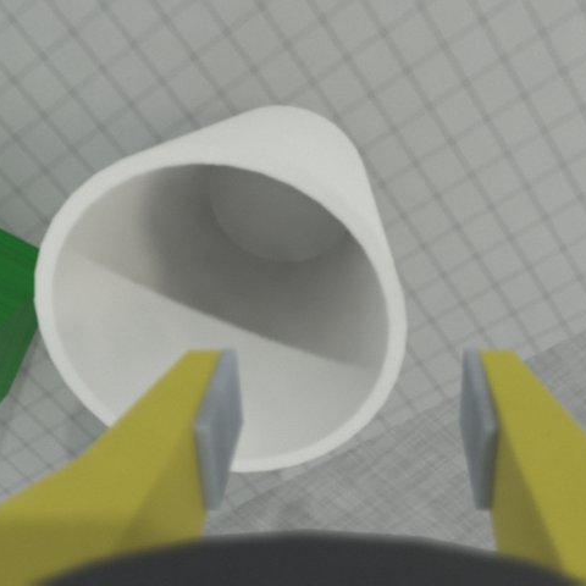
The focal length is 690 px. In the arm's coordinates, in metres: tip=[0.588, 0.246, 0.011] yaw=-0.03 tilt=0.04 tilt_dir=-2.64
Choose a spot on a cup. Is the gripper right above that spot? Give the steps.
Cup: at (231, 281)
Spot straight below the gripper: (366, 243)
Offset right in the picture ~ -0.037 m
Offset up in the picture ~ -0.017 m
Picture right, in the arm's axes = (cos(yaw), sin(yaw)) = (cos(-0.03), sin(-0.03)) = (1.000, -0.030)
Picture up, in the arm's axes = (-sin(yaw), cos(yaw)) = (0.030, 1.000)
Move = offset right * picture right + offset up * picture up = -0.037 * (1.000, -0.030) + (-0.017) * (0.030, 1.000) = (-0.038, -0.016) m
Goal = tip + move = (0.588, 0.246) + (-0.038, -0.016) = (0.550, 0.230) m
Length of the move = sqrt((-0.038)**2 + (-0.016)**2) = 0.041 m
Lined up (within 0.02 m)? 0.041 >= 0.02, so no
